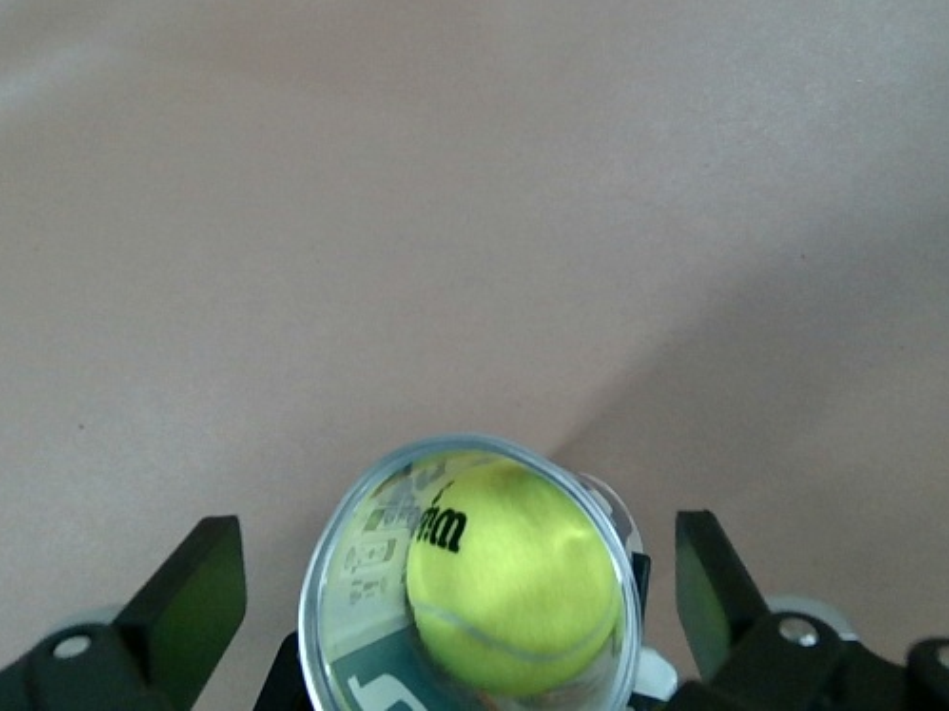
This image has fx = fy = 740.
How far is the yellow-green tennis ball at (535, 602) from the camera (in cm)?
17.6
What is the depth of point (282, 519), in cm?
36.4
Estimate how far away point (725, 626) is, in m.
0.114
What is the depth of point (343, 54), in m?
0.374
